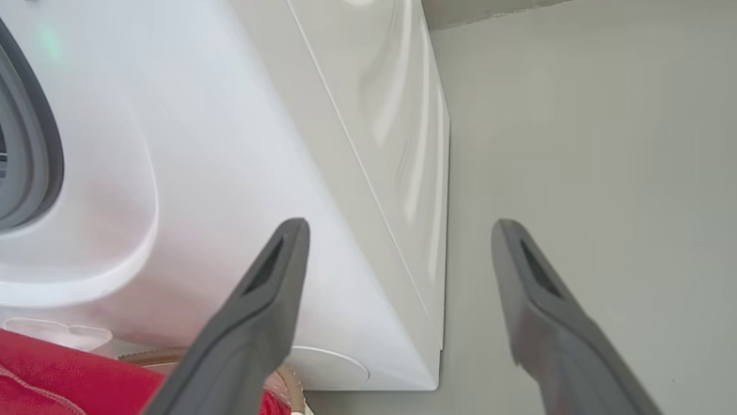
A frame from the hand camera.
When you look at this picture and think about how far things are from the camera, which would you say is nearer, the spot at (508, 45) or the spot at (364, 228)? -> The spot at (364, 228)
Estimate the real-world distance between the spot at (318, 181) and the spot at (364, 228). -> Approximately 6.4 cm
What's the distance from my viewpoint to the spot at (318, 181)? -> Approximately 25.6 cm
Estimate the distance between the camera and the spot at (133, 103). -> Approximately 23.0 cm
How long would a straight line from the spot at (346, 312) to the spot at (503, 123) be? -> Approximately 50.0 cm
